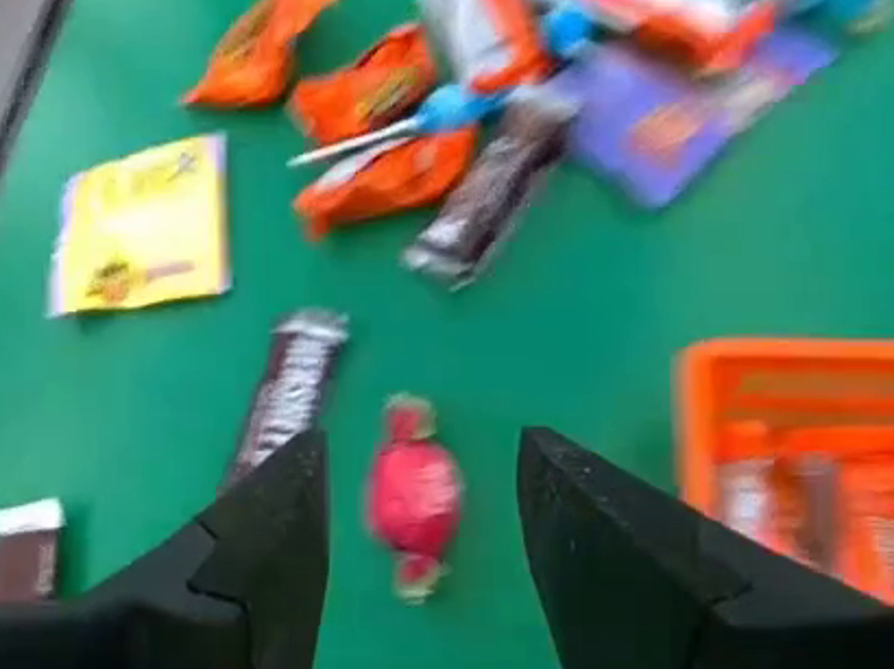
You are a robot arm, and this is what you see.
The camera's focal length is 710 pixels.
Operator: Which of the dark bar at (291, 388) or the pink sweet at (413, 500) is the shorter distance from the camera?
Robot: The pink sweet.
